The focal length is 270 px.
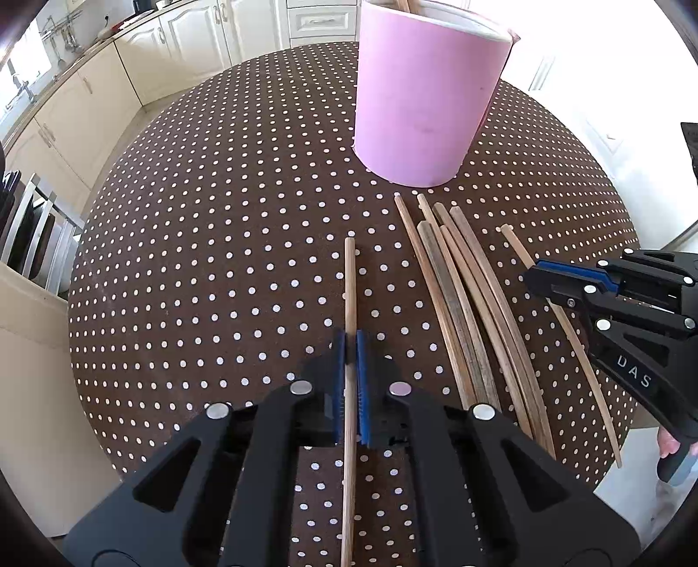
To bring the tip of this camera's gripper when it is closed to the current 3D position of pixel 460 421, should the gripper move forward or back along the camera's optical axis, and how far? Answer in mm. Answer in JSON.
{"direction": "back", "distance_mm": 62}

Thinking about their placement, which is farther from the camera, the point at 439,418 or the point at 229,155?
the point at 229,155

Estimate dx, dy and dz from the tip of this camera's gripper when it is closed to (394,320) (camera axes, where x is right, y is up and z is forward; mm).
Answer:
(20, 10, 0)

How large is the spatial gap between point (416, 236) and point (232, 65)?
6.173 feet

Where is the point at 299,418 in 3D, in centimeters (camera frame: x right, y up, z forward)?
(-1.6, -4.3, 7.0)

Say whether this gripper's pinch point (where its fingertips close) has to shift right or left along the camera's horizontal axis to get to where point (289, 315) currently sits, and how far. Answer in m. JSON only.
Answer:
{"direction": "left", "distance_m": 0.031}

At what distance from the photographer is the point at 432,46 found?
0.254 feet

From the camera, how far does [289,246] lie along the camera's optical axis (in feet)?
0.474

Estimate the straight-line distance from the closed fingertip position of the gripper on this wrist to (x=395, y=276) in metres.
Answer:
0.040

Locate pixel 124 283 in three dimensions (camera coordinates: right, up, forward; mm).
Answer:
(-149, -8, 130)

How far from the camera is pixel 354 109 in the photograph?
0.197 metres

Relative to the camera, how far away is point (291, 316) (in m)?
0.129

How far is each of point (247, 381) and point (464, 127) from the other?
0.170 metres

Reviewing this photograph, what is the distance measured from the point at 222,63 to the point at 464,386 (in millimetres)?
1966

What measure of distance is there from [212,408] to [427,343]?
10.0cm

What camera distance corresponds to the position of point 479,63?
83 mm

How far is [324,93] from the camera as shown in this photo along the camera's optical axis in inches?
8.17

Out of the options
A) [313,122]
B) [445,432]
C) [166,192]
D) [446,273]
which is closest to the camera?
[445,432]

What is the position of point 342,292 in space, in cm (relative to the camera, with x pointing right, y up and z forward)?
(-0.5, -1.0, 13.5)

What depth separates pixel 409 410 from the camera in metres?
0.069

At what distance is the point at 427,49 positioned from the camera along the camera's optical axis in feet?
0.262

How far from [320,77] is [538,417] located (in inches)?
12.90

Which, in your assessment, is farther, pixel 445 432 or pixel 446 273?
pixel 446 273

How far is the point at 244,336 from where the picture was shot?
0.124m

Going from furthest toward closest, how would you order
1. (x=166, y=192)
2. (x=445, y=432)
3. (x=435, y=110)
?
(x=166, y=192) > (x=435, y=110) > (x=445, y=432)

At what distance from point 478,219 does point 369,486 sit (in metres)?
0.164
